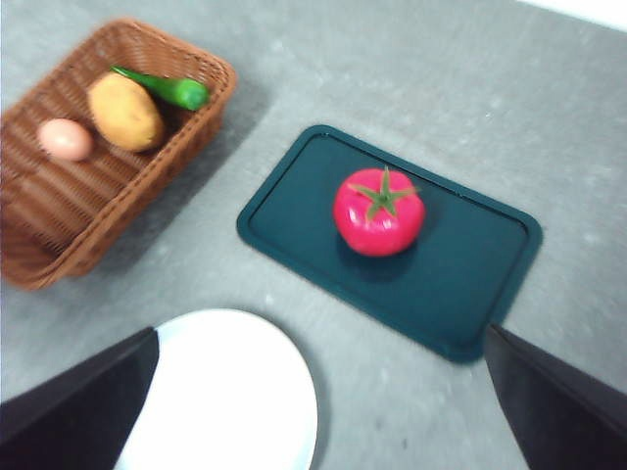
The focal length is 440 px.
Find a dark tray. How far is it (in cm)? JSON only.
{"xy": [480, 265], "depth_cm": 40.9}
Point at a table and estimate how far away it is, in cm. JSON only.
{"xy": [549, 117], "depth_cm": 47.6}
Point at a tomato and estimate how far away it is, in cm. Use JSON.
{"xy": [379, 211], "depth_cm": 36.9}
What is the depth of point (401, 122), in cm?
49.0
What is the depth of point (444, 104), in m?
0.50
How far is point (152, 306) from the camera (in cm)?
42.6
